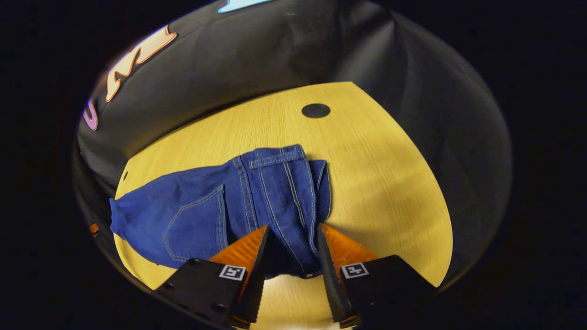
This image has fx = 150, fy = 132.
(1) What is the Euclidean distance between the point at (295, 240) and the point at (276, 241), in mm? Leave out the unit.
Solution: 17
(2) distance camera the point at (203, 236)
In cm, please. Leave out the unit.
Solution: 12.8
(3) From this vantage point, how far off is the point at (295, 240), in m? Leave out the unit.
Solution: 0.112
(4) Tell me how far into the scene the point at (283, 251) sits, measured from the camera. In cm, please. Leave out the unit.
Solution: 10.8
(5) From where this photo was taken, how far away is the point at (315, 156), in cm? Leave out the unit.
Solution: 19.1
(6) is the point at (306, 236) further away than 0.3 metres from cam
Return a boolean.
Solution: false
